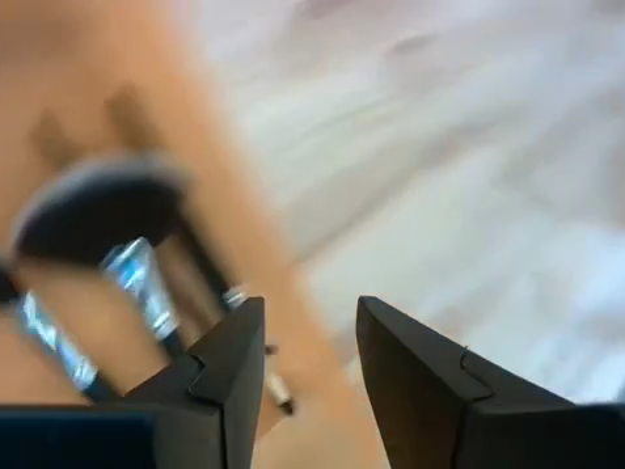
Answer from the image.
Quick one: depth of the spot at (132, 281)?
178mm.

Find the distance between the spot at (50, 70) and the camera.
The spot at (50, 70) sits about 153mm away.

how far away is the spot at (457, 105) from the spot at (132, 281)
Roughly 217mm.

